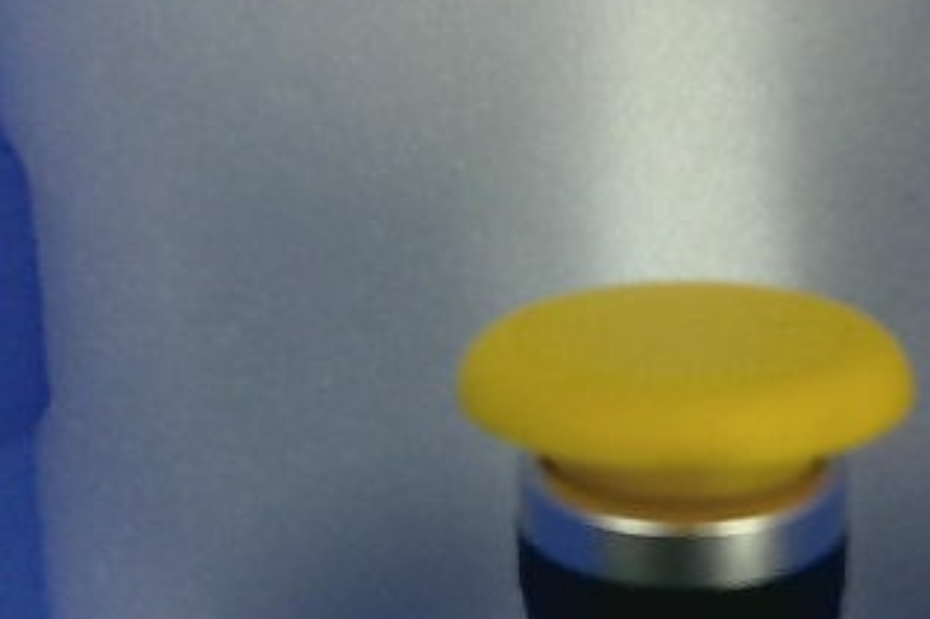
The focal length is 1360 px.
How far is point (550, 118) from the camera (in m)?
0.167
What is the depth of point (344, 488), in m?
0.177
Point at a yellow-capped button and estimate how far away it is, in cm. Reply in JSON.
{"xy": [664, 394], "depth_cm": 11.6}
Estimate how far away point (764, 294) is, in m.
0.138
